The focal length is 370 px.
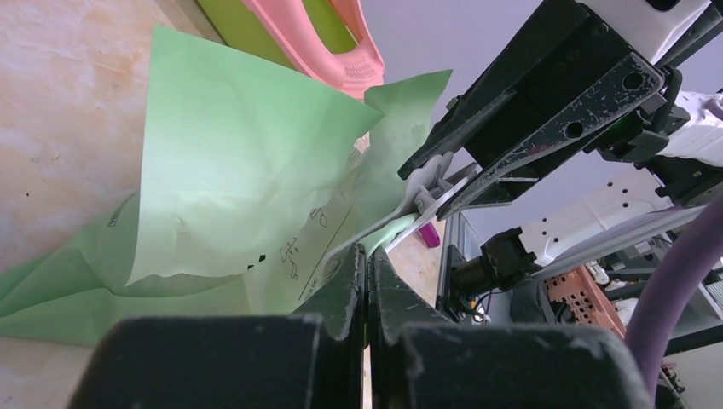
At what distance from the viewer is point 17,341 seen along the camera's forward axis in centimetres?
18.0

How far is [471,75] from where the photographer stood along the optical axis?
31.64 inches

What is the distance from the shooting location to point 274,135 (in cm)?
16.2

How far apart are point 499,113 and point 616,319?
1040mm

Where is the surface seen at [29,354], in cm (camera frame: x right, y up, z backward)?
(-16.8, -7.4, -18.1)

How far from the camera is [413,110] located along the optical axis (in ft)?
0.65

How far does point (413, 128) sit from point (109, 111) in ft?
0.80

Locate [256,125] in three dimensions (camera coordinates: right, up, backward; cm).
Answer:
(-4.7, 3.3, -15.5)

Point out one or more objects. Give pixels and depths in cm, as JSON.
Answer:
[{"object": "bag", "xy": [240, 170], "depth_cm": 15.9}]

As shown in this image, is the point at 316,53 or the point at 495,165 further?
the point at 316,53

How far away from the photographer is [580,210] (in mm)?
534

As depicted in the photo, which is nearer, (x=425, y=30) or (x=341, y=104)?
(x=341, y=104)

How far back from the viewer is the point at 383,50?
82.5 centimetres

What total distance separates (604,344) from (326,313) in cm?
5.7

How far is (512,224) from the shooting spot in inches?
36.73

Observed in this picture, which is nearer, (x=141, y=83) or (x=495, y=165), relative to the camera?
(x=495, y=165)

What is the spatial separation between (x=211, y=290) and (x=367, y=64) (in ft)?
1.42

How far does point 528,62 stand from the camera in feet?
0.63
